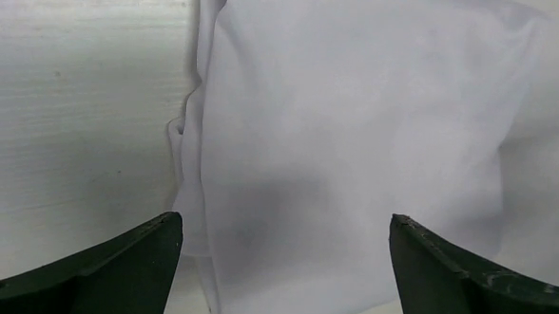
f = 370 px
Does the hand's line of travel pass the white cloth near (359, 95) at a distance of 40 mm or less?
Nope
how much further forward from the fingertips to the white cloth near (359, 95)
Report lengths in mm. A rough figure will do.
114 mm
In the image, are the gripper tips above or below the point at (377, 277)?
Above
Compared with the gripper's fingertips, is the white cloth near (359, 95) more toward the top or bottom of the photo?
Top
